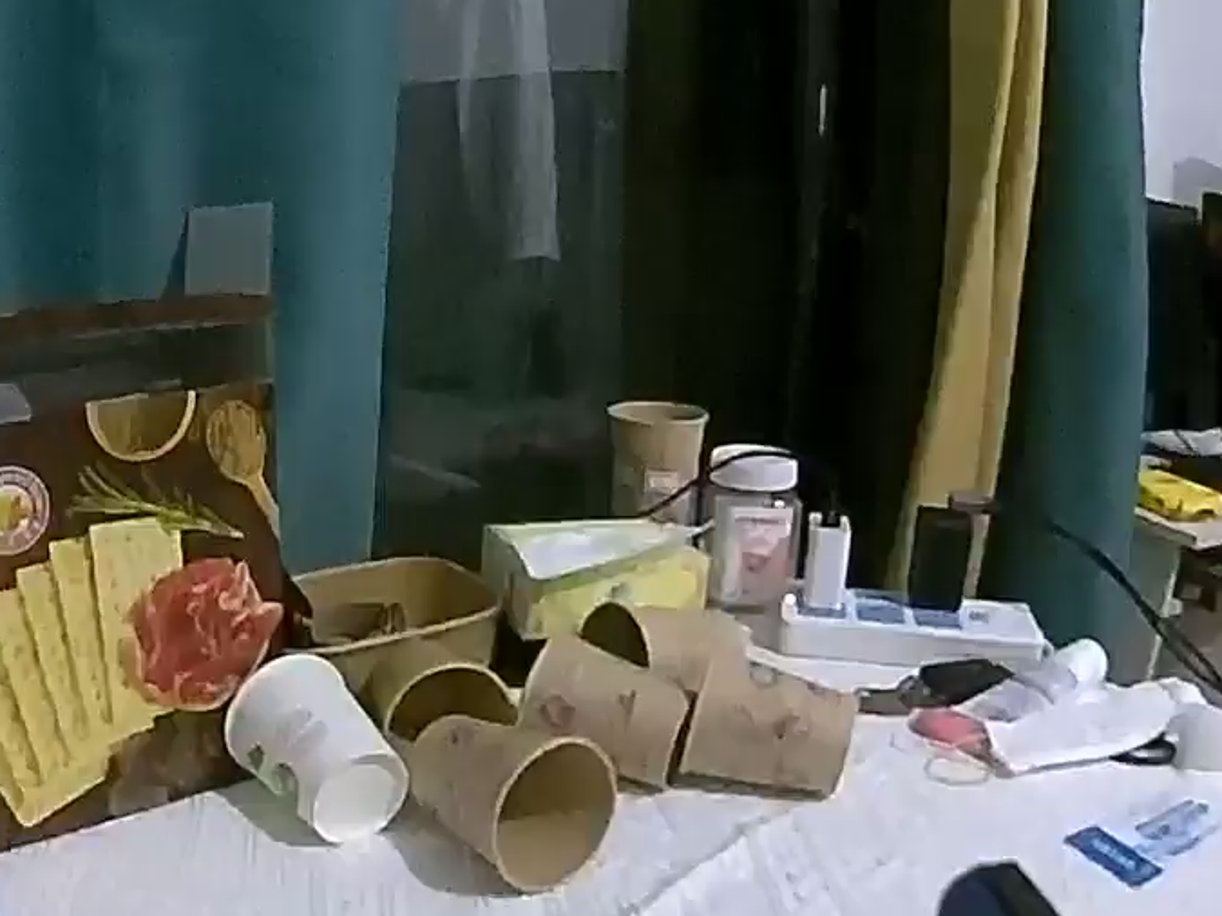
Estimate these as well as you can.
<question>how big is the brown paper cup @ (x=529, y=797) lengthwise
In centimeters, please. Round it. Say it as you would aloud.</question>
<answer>ten centimetres</answer>
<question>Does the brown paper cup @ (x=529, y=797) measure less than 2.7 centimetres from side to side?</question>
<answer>no</answer>
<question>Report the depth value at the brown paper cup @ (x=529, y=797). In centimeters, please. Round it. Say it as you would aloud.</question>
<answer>fifty-three centimetres</answer>
